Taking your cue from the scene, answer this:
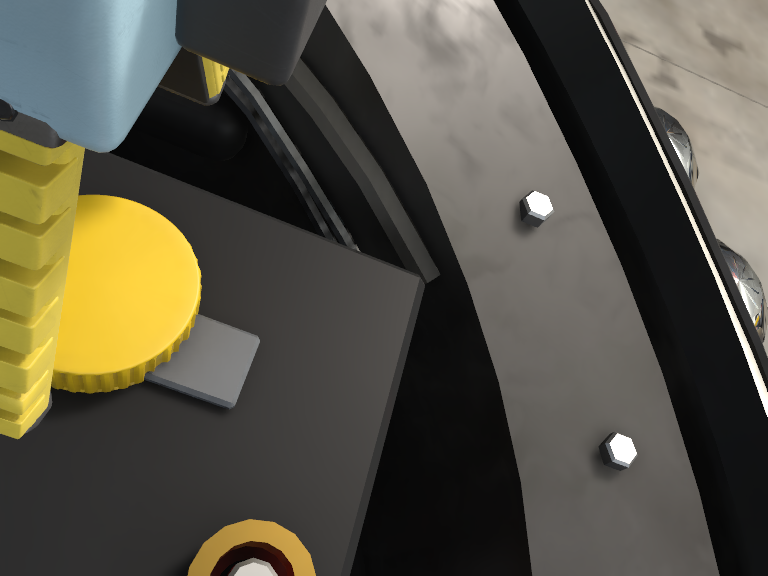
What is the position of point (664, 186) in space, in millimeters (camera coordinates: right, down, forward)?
(146, -53, 364)

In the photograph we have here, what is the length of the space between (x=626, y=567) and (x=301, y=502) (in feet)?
0.574

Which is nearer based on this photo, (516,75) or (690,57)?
(516,75)

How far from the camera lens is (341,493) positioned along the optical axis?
251mm

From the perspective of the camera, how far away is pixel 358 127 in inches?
13.36

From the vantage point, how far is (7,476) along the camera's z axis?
222 mm

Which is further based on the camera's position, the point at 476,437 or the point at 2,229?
the point at 476,437

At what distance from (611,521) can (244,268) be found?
0.210 m

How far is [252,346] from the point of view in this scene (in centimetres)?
26.1

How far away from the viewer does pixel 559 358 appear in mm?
349

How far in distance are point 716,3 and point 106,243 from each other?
2279 mm

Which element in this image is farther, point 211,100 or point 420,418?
point 420,418

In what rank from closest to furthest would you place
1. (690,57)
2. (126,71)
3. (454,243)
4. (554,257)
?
1. (126,71)
2. (454,243)
3. (554,257)
4. (690,57)

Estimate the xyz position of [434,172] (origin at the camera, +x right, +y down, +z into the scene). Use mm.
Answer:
(24, -54, 331)

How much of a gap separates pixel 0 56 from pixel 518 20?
32.5 cm

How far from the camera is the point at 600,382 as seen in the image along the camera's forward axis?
35.2 centimetres

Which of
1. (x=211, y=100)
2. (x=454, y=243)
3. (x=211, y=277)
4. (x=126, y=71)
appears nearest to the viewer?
(x=126, y=71)

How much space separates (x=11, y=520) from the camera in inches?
8.55

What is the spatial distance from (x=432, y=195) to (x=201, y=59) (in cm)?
14.8

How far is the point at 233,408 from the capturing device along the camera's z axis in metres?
0.254

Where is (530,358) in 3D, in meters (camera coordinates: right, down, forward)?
(0.072, 0.035, 0.345)

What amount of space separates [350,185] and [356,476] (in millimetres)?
168

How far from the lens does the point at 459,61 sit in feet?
1.121
